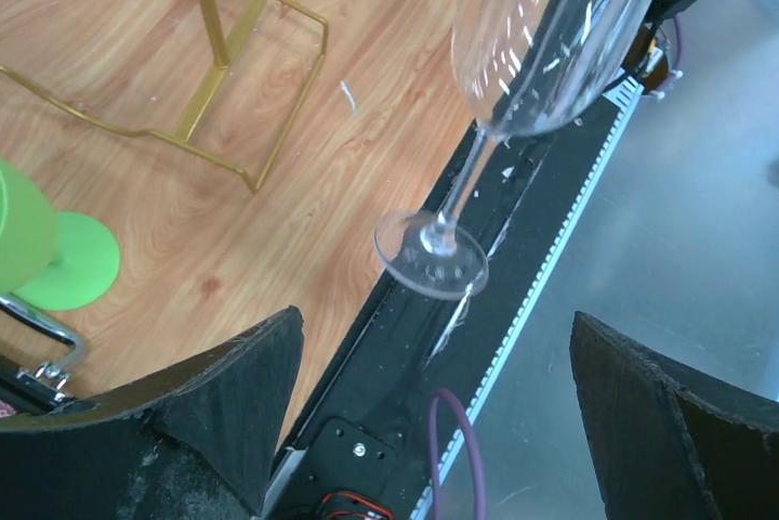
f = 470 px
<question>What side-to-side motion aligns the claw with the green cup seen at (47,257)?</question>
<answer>left: 213 mm</answer>
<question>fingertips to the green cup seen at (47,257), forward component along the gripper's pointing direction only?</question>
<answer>about 81 mm</answer>
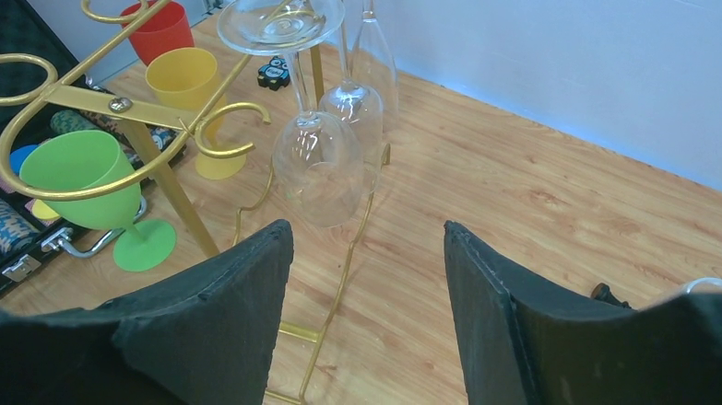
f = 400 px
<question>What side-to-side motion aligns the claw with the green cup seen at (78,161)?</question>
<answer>left: 312 mm</answer>
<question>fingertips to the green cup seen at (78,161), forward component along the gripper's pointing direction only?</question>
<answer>about 194 mm</answer>
